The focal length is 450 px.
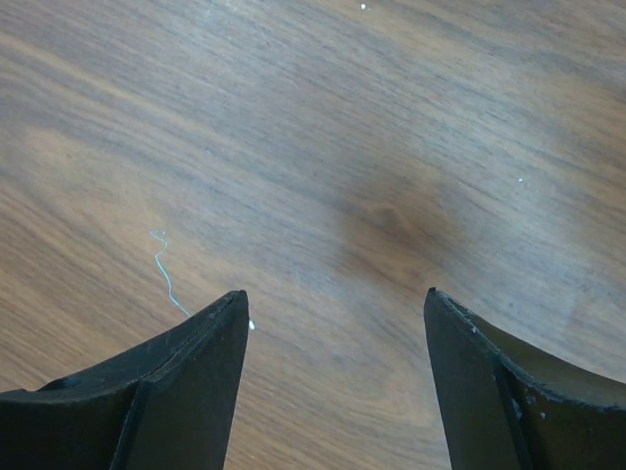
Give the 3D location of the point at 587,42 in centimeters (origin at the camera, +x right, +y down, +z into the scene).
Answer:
(12.4, -8.7, 19.6)

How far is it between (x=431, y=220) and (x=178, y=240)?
140mm

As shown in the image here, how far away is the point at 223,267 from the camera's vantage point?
0.835 feet

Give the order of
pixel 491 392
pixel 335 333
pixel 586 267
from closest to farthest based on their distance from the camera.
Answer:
1. pixel 491 392
2. pixel 586 267
3. pixel 335 333

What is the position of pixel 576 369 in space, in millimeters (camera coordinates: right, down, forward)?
(49, 25, 79)

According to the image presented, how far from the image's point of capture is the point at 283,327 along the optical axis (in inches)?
9.88

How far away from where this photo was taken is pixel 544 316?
0.216 meters

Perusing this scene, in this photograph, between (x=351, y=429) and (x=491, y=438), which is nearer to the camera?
(x=491, y=438)

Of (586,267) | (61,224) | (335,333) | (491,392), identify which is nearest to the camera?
(491,392)

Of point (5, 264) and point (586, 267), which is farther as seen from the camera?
point (5, 264)

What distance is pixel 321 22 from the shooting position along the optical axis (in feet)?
0.731

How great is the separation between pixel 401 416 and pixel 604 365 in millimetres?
107

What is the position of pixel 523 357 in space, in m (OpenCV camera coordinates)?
(0.042, 0.024, 0.086)

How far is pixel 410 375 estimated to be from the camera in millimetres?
237

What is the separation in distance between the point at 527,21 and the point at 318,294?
0.166 m

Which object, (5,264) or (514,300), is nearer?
(514,300)

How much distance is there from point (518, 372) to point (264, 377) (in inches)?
7.90

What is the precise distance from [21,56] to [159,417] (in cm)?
27.0

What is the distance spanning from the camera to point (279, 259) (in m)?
0.246

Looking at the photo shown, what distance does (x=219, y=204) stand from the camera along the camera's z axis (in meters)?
0.250

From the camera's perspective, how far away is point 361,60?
221mm

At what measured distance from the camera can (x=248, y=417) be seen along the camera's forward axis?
0.869 ft

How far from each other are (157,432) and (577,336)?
8.25 inches
